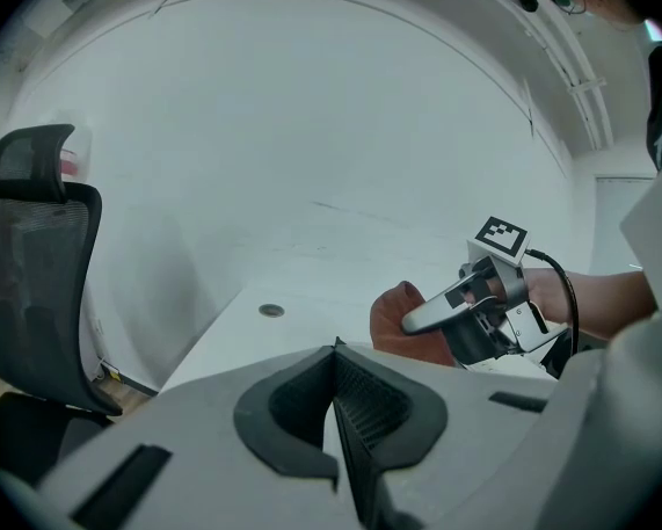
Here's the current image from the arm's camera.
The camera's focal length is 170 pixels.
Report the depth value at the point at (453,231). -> roughly 62.3 cm
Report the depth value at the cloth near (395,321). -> roughly 20.4 cm
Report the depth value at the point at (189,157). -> roughly 41.4 cm
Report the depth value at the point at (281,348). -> roughly 32.2 cm
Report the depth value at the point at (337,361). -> roughly 9.9 cm
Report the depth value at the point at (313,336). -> roughly 38.6 cm
